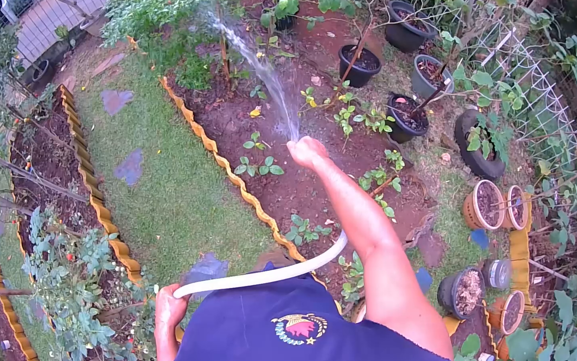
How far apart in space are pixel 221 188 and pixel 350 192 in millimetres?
1220

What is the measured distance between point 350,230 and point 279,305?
0.630ft

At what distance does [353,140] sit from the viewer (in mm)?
1703

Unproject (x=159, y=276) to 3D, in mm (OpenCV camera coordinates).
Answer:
(-811, 606, 1319)

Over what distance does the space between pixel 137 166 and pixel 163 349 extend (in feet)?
4.895

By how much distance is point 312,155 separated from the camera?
0.550 meters

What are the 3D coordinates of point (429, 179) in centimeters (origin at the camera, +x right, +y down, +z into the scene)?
(121.1, -2.7, 185.7)

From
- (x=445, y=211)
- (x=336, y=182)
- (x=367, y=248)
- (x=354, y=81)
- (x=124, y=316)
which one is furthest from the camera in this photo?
(x=354, y=81)

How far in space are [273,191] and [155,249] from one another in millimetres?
849

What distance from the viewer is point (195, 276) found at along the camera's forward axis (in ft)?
4.458

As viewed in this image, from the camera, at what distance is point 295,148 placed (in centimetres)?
58.0

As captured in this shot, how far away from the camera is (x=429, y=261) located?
157.0 centimetres

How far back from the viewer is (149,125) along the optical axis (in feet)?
5.353

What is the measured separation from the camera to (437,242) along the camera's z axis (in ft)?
5.378

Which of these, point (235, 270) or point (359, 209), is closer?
point (359, 209)

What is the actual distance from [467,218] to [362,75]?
1525 millimetres

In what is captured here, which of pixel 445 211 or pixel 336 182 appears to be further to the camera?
pixel 445 211

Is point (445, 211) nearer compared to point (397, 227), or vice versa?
point (397, 227)

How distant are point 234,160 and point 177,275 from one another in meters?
0.814

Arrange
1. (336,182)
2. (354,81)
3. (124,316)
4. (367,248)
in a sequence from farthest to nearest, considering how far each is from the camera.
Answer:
(354,81) → (124,316) → (336,182) → (367,248)

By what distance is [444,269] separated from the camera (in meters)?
1.561

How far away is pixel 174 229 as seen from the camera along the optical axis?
1.436 meters

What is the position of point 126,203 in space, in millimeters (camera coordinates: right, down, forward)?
(-1108, 142, 1422)
